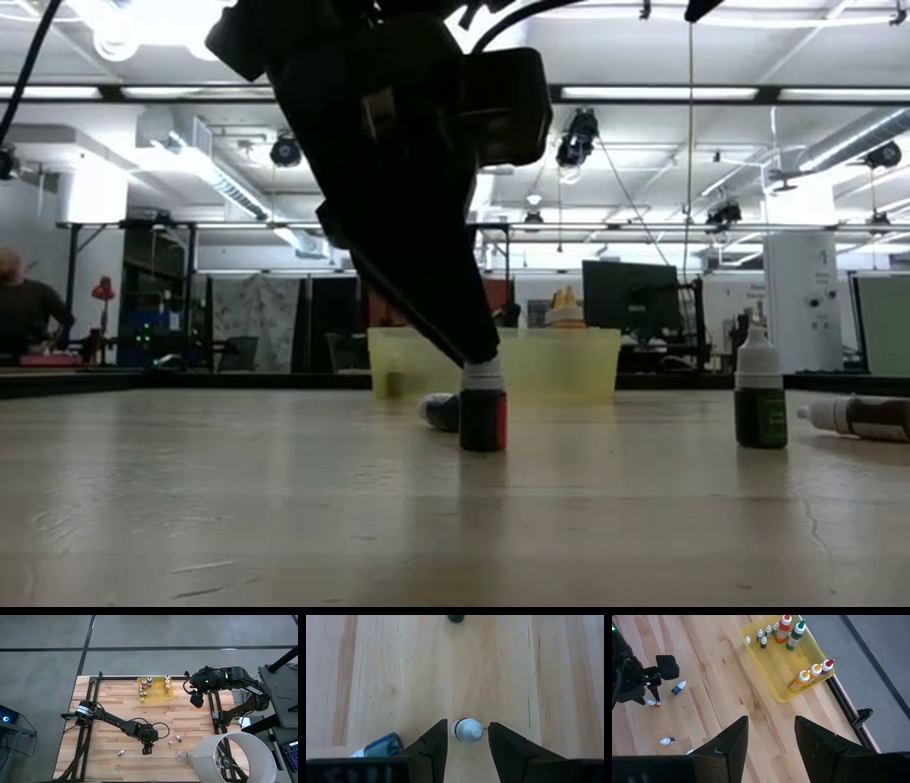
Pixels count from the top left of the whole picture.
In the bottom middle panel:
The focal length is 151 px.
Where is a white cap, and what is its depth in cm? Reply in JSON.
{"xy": [468, 730], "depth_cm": 10.2}
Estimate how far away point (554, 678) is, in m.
0.163
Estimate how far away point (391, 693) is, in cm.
13.2
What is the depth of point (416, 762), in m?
0.040
